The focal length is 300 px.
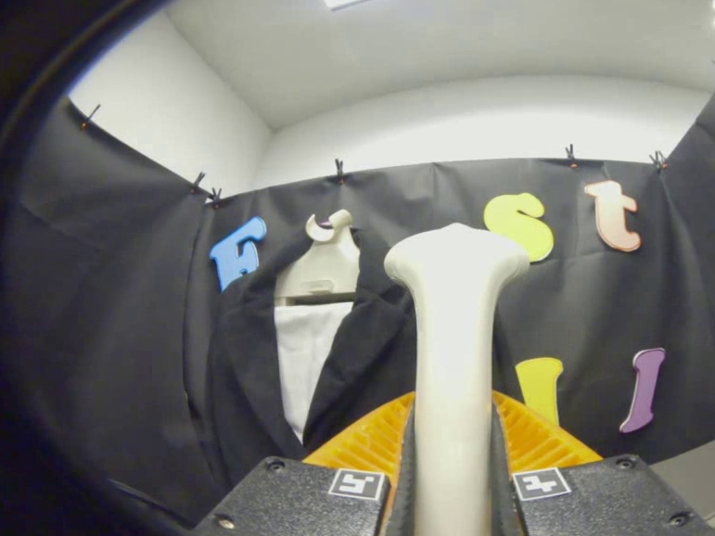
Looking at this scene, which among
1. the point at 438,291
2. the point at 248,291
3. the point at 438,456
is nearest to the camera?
the point at 438,456

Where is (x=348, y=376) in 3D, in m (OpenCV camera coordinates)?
(-0.015, 0.122, 0.281)

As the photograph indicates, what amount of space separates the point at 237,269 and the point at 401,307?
2.551ft

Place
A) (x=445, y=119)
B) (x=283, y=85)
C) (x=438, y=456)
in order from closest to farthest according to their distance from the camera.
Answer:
(x=438, y=456)
(x=445, y=119)
(x=283, y=85)

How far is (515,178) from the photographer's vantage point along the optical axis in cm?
80.9

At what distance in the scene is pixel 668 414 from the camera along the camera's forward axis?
0.373m

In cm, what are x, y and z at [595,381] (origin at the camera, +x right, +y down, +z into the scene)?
(55.7, 33.3, 50.7)

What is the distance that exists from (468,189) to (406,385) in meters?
0.765

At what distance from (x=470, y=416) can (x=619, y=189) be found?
3.278 feet

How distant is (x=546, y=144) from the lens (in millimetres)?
966

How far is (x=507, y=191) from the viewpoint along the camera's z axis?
797 mm

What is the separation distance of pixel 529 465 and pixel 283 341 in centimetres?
32.4

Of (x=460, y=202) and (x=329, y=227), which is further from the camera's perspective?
(x=460, y=202)

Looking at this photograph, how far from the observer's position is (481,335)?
121 mm

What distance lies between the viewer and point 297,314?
0.359 meters

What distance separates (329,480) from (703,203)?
1.052 metres

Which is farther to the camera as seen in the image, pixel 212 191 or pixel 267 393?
pixel 212 191

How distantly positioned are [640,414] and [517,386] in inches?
25.48

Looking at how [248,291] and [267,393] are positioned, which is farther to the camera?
[248,291]

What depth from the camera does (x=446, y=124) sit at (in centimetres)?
126.9

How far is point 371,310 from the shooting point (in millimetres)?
309

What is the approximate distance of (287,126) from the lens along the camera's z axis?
1977mm

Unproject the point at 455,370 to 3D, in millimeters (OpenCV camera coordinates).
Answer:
(38, 49, 112)
